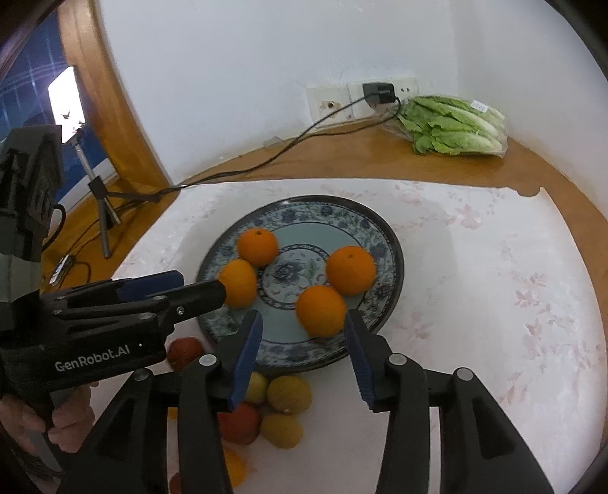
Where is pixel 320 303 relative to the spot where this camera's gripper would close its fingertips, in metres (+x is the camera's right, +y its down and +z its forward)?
(0.009, -0.007, 0.013)

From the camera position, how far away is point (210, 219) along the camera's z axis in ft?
0.97

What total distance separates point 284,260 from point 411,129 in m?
0.31

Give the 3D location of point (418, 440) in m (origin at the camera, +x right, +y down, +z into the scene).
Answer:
(0.029, 0.047, 0.041)

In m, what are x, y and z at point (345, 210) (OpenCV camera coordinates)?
(0.040, -0.044, 0.223)

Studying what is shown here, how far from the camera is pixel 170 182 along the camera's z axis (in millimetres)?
436

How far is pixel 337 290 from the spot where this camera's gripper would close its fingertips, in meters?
0.04

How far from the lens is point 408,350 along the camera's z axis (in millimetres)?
138

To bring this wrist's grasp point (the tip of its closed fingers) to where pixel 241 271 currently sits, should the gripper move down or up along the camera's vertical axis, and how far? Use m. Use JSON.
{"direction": "up", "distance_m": 0.024}

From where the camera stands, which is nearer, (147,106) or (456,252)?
(456,252)

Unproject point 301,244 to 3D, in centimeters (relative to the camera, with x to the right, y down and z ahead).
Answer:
(-0.3, -1.0, 21.8)

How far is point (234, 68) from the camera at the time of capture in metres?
0.32

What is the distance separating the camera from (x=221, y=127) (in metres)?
0.40

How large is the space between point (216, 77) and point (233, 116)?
0.305ft

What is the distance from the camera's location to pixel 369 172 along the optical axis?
298 millimetres

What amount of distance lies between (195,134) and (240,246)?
345mm

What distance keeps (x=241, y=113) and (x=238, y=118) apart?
0.044ft

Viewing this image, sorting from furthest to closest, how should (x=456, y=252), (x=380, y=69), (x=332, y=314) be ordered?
(x=380, y=69) → (x=456, y=252) → (x=332, y=314)

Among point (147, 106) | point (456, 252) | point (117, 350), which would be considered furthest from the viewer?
point (147, 106)

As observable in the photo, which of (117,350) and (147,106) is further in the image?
(147,106)

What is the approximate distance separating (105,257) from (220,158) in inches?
12.09

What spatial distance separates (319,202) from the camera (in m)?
0.24

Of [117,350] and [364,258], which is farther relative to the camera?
[364,258]

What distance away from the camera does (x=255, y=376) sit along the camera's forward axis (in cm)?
12.9

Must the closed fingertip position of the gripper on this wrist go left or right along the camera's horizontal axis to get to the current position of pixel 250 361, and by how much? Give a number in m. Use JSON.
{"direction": "left", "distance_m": 0.023}

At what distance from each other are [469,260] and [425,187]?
11.4 centimetres

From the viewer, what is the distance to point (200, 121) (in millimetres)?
374
